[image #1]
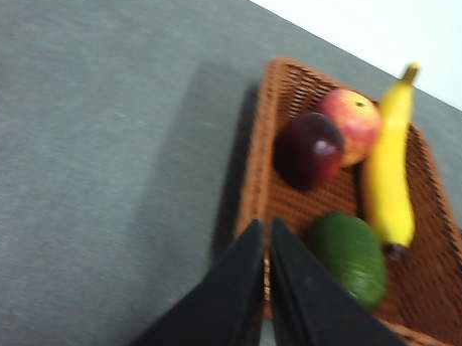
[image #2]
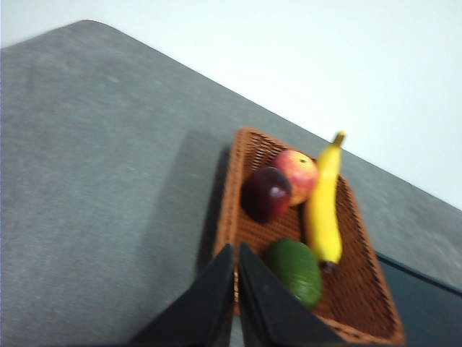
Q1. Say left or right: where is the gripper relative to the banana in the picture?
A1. left

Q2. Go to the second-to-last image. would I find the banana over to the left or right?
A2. right

